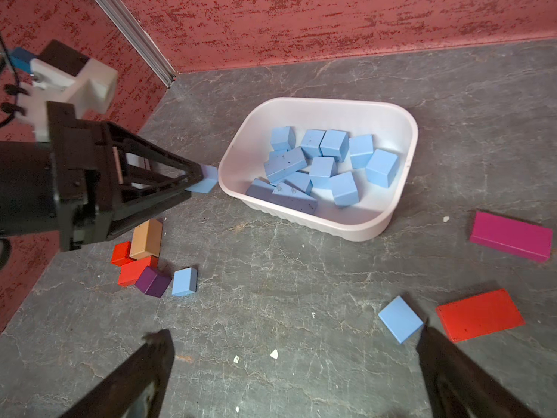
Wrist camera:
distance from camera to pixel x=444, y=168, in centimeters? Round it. About 30 cm.
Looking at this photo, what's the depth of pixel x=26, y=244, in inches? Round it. About 22 in.
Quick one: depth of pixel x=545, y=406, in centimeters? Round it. About 19 cm.
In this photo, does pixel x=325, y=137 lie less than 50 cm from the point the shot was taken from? Yes.
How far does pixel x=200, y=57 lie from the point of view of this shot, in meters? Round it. About 0.65 m.
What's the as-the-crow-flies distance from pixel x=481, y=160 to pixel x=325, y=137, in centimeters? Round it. About 19 cm.
